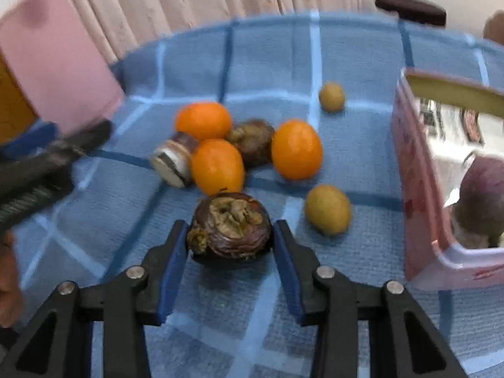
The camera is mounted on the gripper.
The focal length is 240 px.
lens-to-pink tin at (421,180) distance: 0.096 metres
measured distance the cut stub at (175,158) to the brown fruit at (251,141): 0.055 metres
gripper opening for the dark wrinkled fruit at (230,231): 0.038 metres
